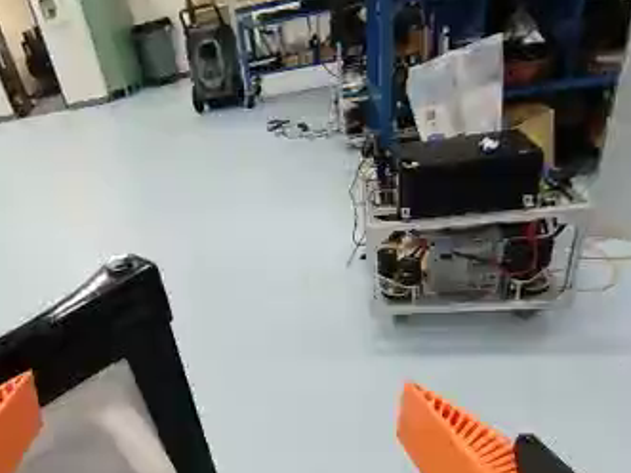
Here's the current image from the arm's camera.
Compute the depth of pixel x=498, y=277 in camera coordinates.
Approximately 1.36 m.
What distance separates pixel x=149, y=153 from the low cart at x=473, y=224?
It's about 3.00 m.
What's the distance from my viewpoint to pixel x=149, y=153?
Maybe 3.60 m.
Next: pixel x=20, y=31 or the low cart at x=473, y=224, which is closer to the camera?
The low cart at x=473, y=224, it seems.
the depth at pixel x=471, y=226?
The depth is 1.23 m.
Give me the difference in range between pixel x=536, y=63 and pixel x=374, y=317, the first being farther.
My estimate is 0.60 m.
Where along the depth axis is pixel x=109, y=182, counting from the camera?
Pixel x=109, y=182 sits about 3.05 m away.
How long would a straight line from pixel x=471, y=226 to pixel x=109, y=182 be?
Around 2.60 m, point to point.
